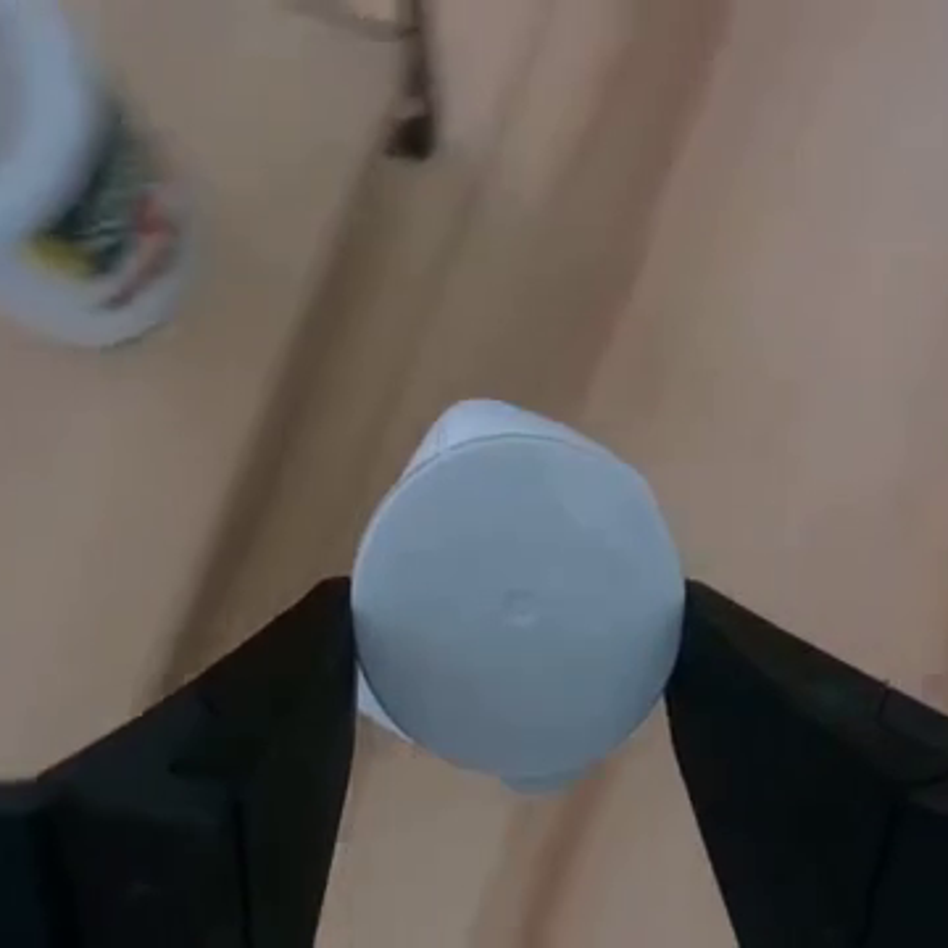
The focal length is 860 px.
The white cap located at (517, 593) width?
1.5 inches
